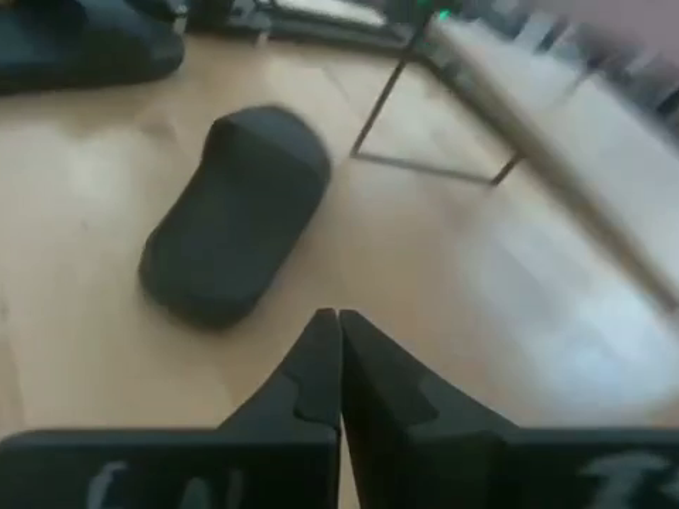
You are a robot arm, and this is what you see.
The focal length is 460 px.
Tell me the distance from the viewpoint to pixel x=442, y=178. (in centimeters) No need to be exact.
52 cm.
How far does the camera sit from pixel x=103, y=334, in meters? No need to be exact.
0.24 m.
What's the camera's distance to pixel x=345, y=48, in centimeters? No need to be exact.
66 cm.
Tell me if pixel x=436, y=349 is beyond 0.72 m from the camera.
No.
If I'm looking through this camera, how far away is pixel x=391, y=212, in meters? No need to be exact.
0.43 m.
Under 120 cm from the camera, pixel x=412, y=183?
Yes.
